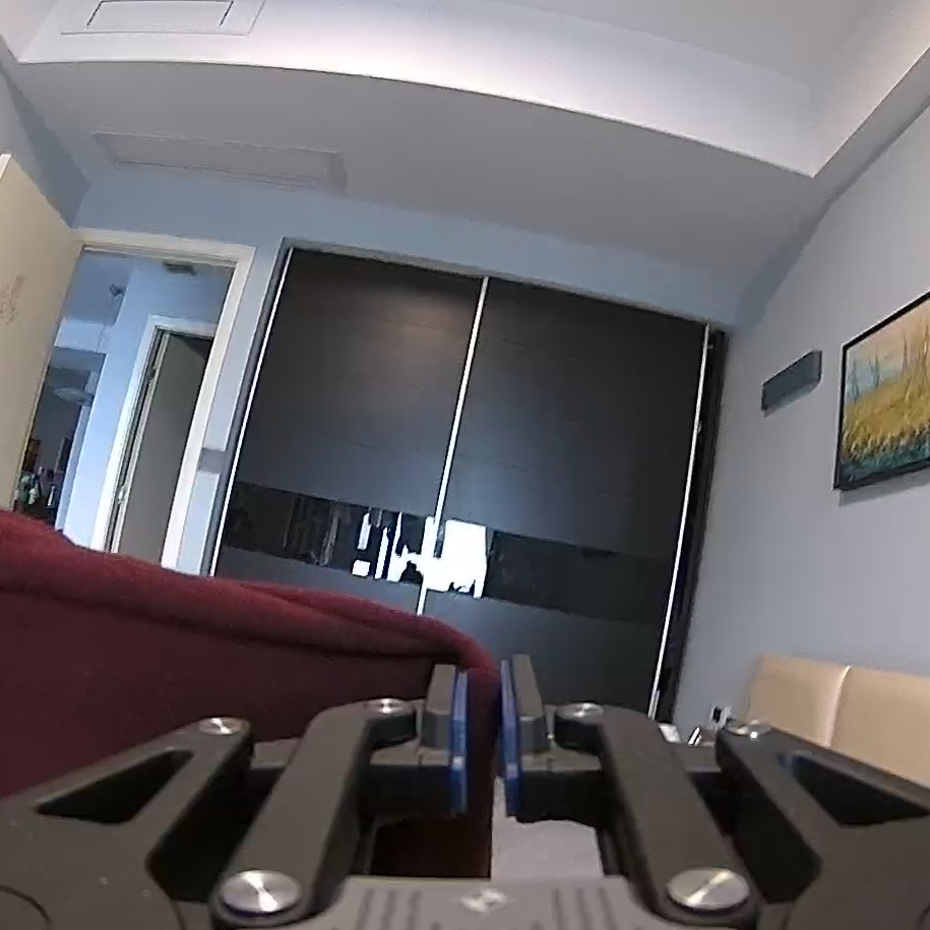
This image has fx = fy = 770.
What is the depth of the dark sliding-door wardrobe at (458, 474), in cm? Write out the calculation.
True span ≈ 178.2 cm
Endpoints: (243, 428), (700, 527)
Span in pixels = √((700 − 243)² + (527 − 428)²) = 468 px
Depth = focal length × true span ÷ span in pixels = 770 × 178.2 ÷ 468 = 293.2 cm
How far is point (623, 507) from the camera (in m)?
2.852
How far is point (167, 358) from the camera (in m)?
3.938
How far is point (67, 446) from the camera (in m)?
3.917
